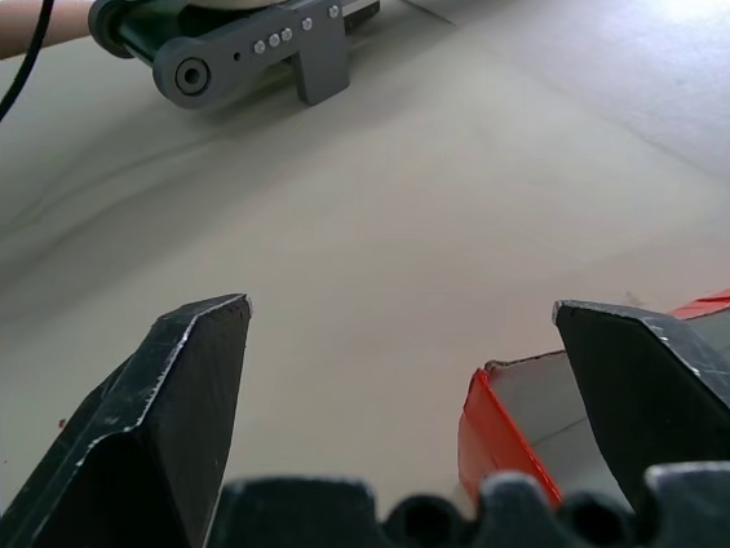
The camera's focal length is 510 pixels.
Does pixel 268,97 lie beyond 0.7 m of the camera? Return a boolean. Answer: false
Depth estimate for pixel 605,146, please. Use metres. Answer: approximately 0.297 m
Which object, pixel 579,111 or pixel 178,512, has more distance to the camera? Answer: pixel 579,111
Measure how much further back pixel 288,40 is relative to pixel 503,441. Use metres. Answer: approximately 0.198 m
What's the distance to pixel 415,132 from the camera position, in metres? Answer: approximately 0.325 m
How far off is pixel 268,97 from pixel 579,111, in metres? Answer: approximately 0.212 m
